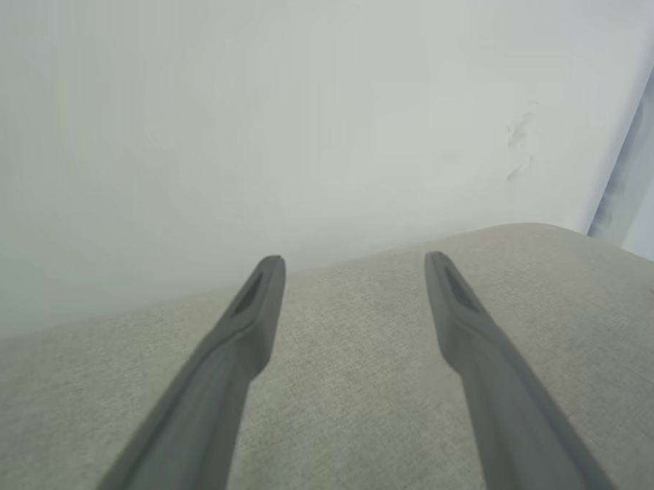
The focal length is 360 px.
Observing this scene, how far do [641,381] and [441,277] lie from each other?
240 millimetres

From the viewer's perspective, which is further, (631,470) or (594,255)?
(594,255)

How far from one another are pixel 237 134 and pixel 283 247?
16.0 cm

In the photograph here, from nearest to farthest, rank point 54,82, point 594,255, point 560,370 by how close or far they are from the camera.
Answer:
point 560,370 → point 54,82 → point 594,255

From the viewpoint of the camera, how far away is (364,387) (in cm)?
21.3

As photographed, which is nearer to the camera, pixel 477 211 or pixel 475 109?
pixel 475 109

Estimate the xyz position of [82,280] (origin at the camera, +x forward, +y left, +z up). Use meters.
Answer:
(0.405, 0.256, -0.038)

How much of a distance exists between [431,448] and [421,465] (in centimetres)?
1.1

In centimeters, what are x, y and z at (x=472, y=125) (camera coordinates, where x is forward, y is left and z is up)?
(58.9, -25.1, 20.8)

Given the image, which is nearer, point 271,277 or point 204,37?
point 271,277

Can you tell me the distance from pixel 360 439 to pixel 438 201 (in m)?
0.510

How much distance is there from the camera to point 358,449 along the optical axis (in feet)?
0.583

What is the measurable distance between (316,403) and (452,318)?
0.150 m

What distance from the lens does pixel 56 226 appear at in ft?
1.228

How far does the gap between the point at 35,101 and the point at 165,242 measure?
17.2 cm

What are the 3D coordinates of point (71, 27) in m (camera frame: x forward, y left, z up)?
(0.319, 0.218, 0.187)

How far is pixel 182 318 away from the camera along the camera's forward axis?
11.25 inches

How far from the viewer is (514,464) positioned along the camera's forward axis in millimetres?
53

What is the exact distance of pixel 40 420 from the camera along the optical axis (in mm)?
198

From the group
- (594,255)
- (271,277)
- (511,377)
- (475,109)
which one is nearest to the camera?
(511,377)

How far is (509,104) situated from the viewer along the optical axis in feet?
1.966

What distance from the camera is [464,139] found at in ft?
1.941

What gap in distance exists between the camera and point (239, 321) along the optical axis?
84mm
